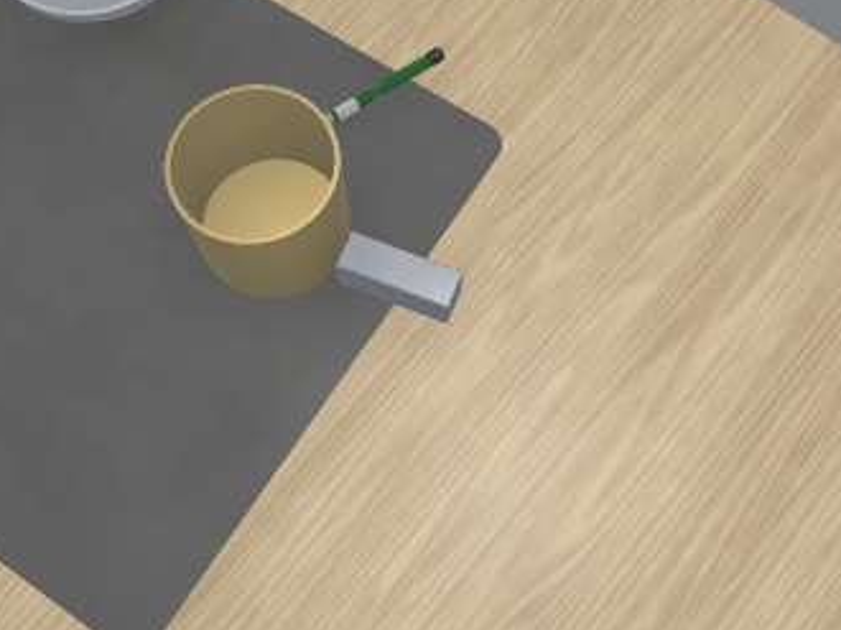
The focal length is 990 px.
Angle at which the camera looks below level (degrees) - 71°
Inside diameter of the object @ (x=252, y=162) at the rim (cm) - 7.8 cm
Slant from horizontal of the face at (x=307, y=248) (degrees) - 90°
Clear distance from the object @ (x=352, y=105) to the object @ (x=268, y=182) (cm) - 1.2 cm
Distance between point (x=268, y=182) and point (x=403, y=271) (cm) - 10.1 cm
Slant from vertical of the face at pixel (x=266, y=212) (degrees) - 90°
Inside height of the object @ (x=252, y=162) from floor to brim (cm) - 7.2 cm
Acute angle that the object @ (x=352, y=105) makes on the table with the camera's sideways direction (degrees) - 34°
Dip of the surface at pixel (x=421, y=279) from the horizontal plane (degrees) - 1°
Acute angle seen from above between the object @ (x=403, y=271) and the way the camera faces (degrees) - 67°
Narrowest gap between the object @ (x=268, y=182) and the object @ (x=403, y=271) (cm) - 0.4 cm
